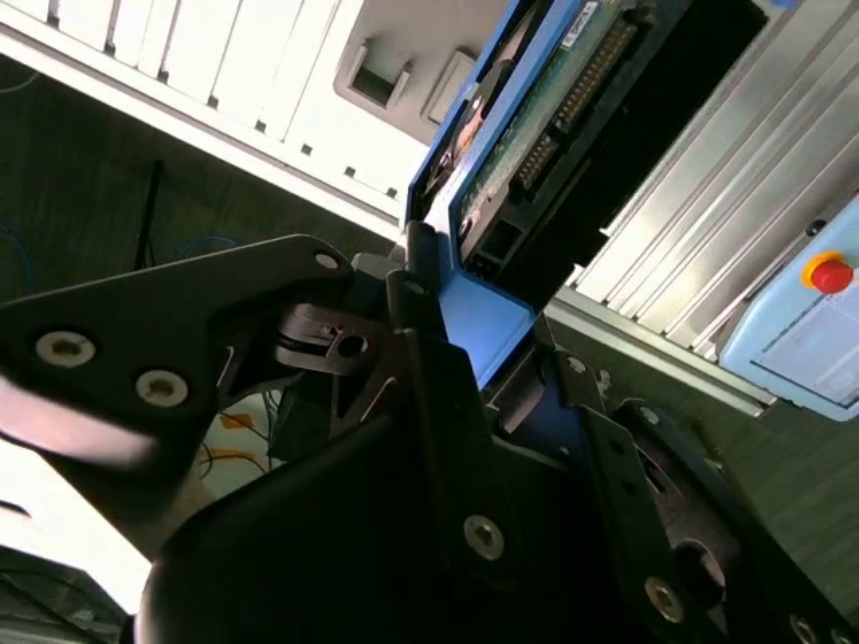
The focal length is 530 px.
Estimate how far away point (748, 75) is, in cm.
41.8
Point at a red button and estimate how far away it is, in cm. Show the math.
Pixel: (830, 277)
Endpoints: (824, 292), (839, 261)
Apparent size = √((839 - 824)² + (292 - 261)²) = 34 px
Real size ≈ 2.8 cm
Distance = focal length × real size / apparent size = 530 × 2.8 / 34 = 43.6 cm
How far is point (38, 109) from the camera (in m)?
1.204
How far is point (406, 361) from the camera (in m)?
0.093
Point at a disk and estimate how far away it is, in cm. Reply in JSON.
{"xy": [564, 79], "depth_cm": 12.1}
